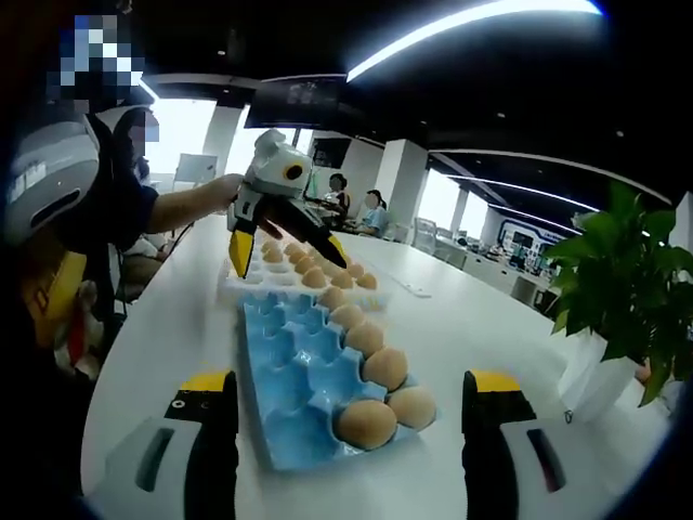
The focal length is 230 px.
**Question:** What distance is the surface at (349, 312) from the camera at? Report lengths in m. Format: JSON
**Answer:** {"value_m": 0.272}

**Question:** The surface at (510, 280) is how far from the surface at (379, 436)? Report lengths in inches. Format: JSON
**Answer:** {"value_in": 105.8}

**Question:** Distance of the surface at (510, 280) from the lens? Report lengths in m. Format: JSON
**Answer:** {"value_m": 2.120}

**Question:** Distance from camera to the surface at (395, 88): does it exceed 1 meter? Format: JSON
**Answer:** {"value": true}

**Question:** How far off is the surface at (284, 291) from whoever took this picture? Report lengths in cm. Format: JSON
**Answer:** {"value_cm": 31.6}

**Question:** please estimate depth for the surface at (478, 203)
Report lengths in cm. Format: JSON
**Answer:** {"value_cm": 503.1}

